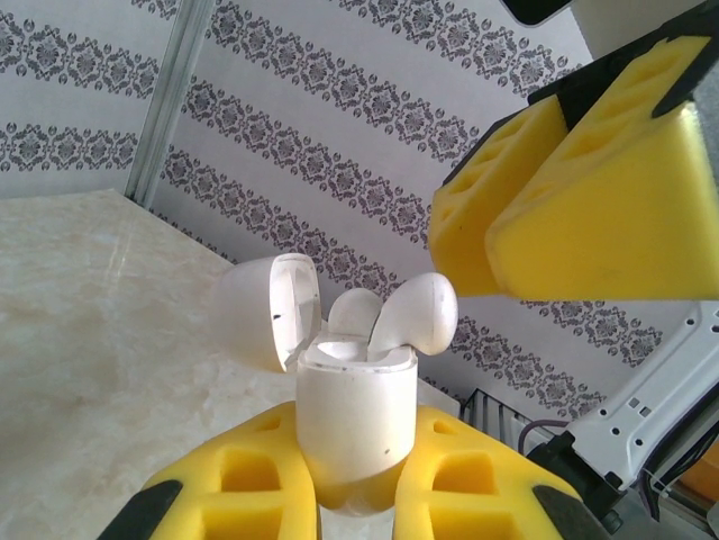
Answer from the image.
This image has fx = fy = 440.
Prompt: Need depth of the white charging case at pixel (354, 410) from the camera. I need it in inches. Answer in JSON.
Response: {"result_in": 2.8}

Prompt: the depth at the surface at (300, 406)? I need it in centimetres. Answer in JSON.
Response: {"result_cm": 7.6}

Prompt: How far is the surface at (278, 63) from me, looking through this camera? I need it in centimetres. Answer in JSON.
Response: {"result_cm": 72.9}

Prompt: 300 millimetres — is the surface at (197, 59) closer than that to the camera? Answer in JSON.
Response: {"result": false}

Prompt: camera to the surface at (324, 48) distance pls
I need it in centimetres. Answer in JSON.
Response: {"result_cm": 70.2}

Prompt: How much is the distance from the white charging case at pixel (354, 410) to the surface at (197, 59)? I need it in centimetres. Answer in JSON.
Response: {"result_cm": 84.7}

